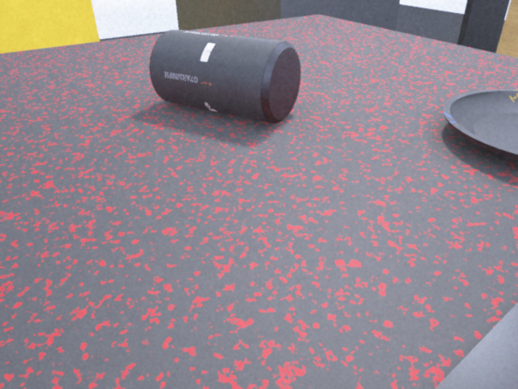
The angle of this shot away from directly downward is 58 degrees.
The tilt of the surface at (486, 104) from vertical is 61 degrees.
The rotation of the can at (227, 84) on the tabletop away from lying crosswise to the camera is 30 degrees.
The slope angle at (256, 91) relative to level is 85 degrees.
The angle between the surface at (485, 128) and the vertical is 90 degrees.
